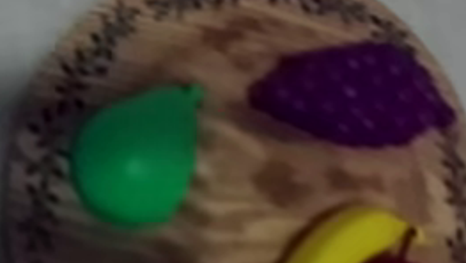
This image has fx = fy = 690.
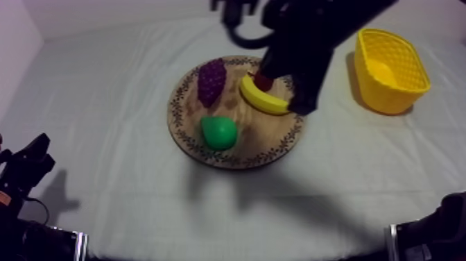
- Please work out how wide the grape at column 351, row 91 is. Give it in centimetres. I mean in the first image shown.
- 5.9 cm
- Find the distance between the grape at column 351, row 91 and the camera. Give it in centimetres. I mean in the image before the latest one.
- 36.6 cm
